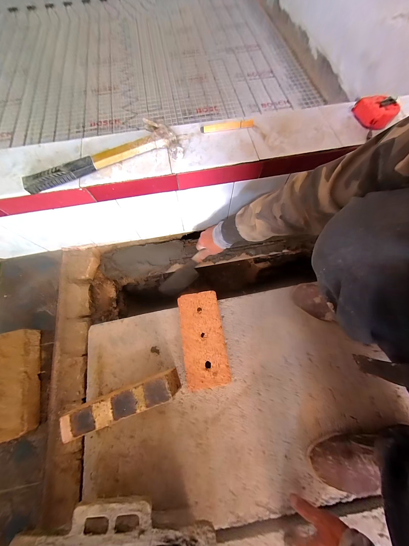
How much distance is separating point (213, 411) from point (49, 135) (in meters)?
2.587

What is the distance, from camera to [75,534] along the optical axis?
0.313m

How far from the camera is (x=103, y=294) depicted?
65.5 cm

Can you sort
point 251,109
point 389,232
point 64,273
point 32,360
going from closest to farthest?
1. point 389,232
2. point 32,360
3. point 64,273
4. point 251,109

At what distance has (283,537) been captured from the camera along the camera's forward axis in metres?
0.393

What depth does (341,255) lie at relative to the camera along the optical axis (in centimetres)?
20.0

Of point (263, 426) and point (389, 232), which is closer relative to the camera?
point (389, 232)

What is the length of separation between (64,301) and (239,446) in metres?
0.628

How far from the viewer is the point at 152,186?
1.428ft

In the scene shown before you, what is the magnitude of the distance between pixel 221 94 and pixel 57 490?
10.115ft

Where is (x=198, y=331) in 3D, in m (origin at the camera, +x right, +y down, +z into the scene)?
(-0.016, 0.154, 0.490)

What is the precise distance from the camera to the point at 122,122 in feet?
6.114

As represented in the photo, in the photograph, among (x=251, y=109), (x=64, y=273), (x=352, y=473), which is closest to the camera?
(x=352, y=473)

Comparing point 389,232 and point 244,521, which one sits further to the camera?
point 244,521

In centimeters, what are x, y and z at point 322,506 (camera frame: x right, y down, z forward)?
(26.4, 52.2, 41.5)

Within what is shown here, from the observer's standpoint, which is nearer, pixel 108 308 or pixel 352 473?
pixel 352 473

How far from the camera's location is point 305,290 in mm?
542

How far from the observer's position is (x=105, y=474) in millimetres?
443

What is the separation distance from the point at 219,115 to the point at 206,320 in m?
2.427

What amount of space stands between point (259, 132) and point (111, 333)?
2.185ft

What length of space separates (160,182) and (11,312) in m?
0.572

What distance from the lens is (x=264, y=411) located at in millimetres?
471

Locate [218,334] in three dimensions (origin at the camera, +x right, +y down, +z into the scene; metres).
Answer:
(0.038, 0.160, 0.484)
